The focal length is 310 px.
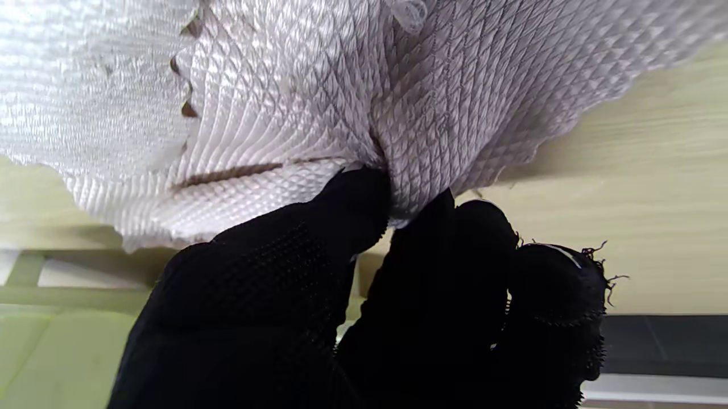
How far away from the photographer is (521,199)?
0.504ft

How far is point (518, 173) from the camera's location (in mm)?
134

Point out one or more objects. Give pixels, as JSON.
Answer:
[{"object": "fabric", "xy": [273, 96]}]

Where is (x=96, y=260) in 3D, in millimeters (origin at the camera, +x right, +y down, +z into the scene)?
(-256, 50, 308)

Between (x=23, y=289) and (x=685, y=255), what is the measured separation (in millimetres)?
541

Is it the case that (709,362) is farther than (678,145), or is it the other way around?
(709,362)

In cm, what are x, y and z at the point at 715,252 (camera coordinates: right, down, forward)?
(24.8, 2.9, 20.8)

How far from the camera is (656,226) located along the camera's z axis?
17.5 centimetres

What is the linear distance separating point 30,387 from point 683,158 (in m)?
0.33

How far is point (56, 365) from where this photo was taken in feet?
0.58

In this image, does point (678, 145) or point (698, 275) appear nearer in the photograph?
point (678, 145)

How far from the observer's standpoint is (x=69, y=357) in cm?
18.0

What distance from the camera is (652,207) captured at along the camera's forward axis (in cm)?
15.6

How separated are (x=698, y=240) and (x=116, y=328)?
14.53 inches

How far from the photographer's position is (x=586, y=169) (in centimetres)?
13.0

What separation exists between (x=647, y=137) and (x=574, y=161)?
0.90 inches

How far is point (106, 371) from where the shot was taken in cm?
18.2

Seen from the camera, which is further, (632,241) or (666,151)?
(632,241)
